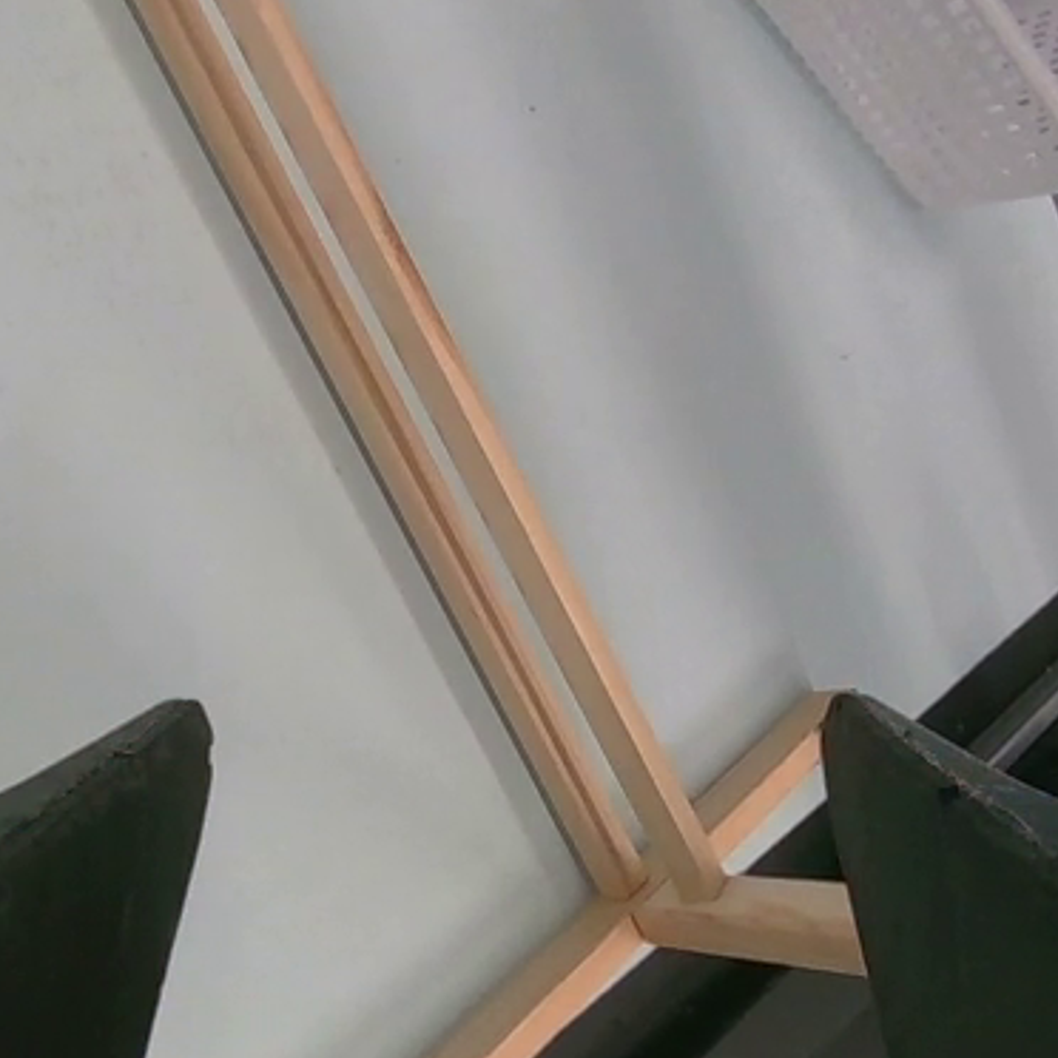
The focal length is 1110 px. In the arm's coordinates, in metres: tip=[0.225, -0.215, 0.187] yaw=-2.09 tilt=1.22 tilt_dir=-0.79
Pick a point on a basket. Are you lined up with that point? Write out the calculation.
Basket: pixel (945, 44)
Going straight down, the gripper lands at: (120, 798)
Offset right in the image: about 0.297 m
Offset up in the image: about 0.323 m
Image right, in the arm's axes = (cos(yaw), sin(yaw)) = (cos(-2.09), sin(-2.09)) = (-0.496, -0.868)
Image up, in the arm's axes = (-sin(yaw), cos(yaw)) = (0.868, -0.496)
Move = offset right * image right + offset up * image up = 0.297 * (-0.496, -0.868) + 0.323 * (0.868, -0.496) = (0.133, -0.418) m
Goal = tip + move = (0.225, -0.215) + (0.133, -0.418) = (0.358, -0.633) m
Distance to move = sqrt(0.133^2 + (-0.418)^2) = 0.439 m
Lined up (within 0.02 m)? 0.439 >= 0.02, so no
